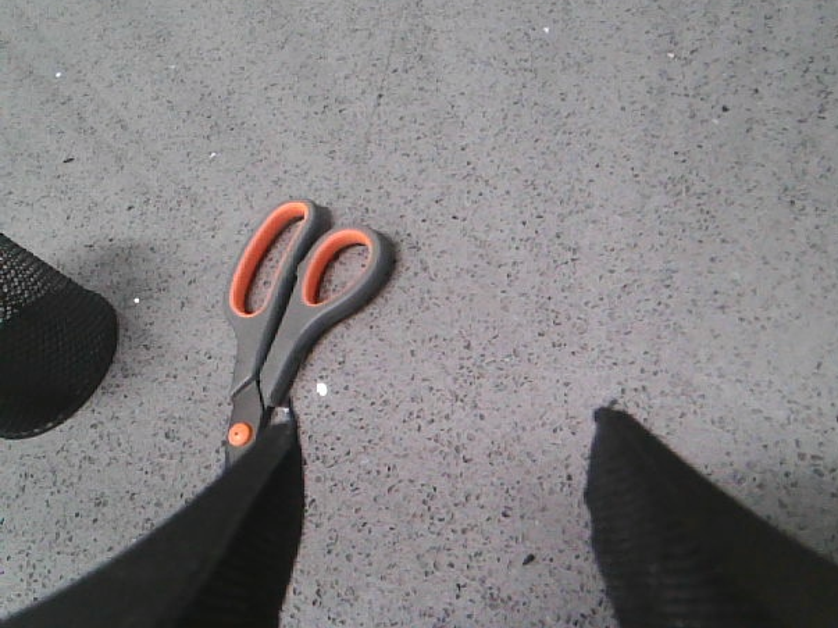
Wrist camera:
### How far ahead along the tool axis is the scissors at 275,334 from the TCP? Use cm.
18.7

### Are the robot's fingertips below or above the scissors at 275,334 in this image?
below

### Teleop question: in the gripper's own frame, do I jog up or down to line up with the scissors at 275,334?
down

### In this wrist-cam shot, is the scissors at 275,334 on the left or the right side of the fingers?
left

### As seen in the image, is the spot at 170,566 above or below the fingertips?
below

